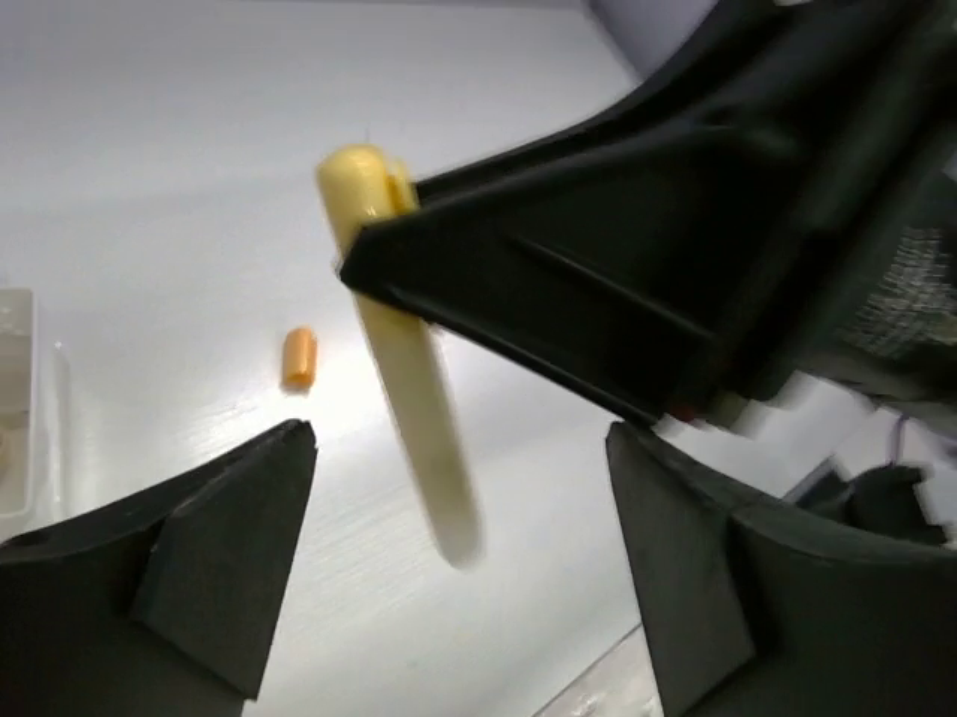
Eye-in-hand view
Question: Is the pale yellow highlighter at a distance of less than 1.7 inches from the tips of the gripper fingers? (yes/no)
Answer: no

